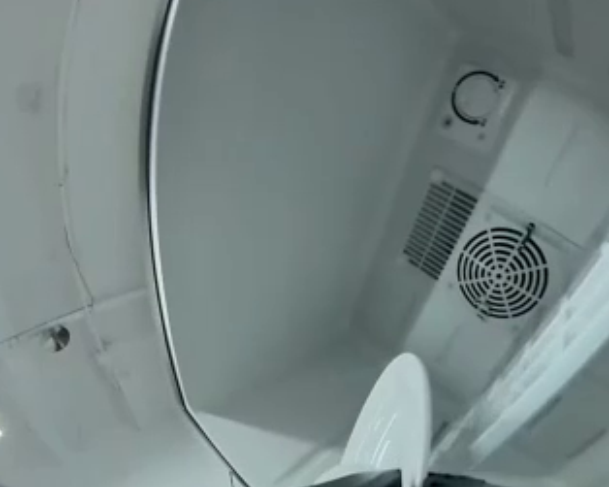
nearest pick (pixel <363, 255>, pixel <258, 194>): pixel <258, 194>
viewer distance to pixel <227, 431>: 23.3cm
pixel <264, 243> range from camera: 22.3cm
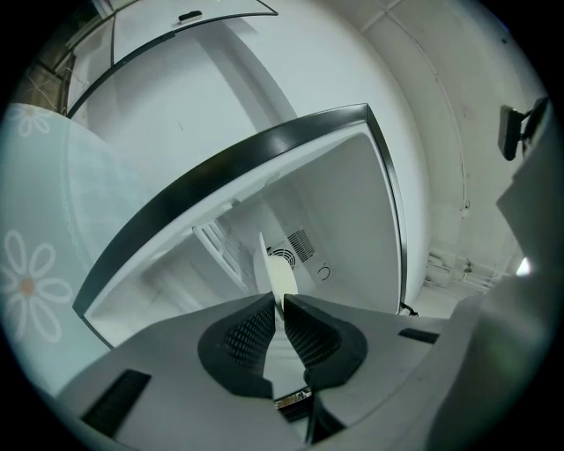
nearest pick (pixel <361, 185>, pixel <265, 238>): pixel <361, 185>
viewer distance to pixel <189, 283>: 26.6cm
pixel <188, 191> range from camera: 7.3cm
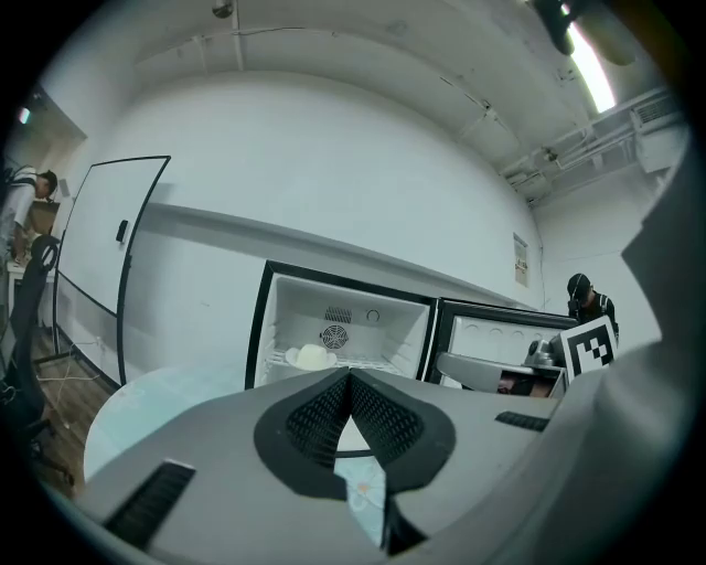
nearest pick (pixel <410, 343>, pixel <452, 295>): pixel <410, 343>
viewer distance to pixel <413, 312>: 43.7cm
pixel <205, 202> range from camera: 68.4cm
